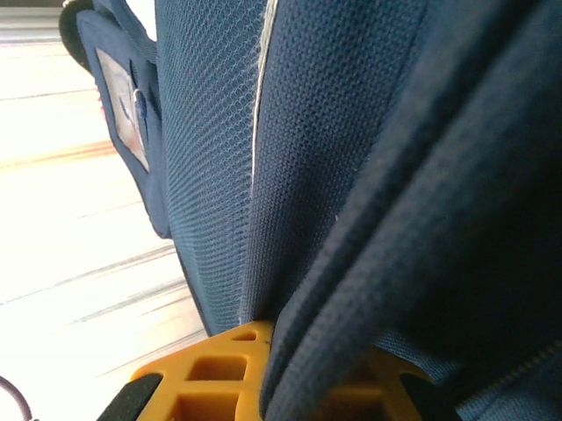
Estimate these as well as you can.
Q1. Give me the depth of the spot at (152, 342). Measure in centimeters.
A1. 66.2cm

Q2. Find the depth of the spot at (43, 73). Measure in centimeters.
A2. 63.6cm

Q3. Going by depth from the camera, is the spot at (47, 180) the nearer one relative to the spot at (302, 103)?
A3. No

Q4. Let me know the depth of the spot at (205, 352). Measure in centimeters.
A4. 7.1cm

